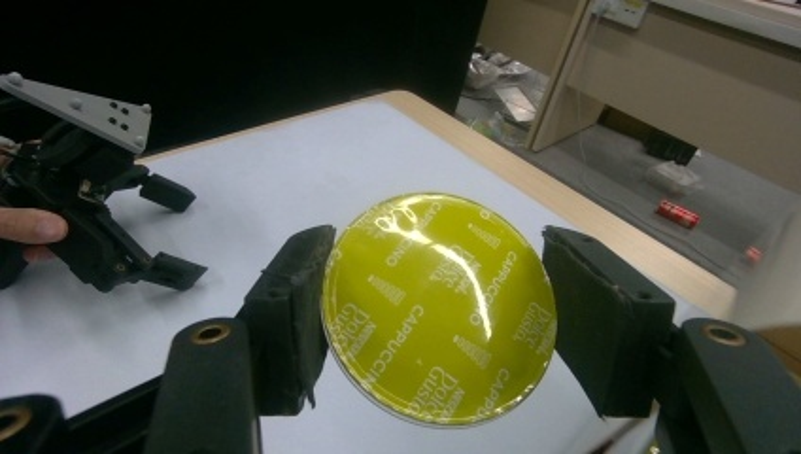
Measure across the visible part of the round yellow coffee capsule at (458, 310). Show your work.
Real size ≈ 4.9 cm
Edges: (323, 310), (554, 310)
Size in pixels = 554 − 323 = 231 px
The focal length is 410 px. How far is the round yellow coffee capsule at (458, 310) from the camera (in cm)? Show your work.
Depth = focal length × real size / size in pixels = 410 × 4.9 / 231 = 8.7 cm
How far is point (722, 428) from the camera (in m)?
0.051
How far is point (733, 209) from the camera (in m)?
1.712
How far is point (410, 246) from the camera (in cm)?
8.8
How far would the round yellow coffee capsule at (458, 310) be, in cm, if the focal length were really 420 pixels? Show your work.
Depth = focal length × real size / size in pixels = 420 × 4.9 / 231 = 8.9 cm
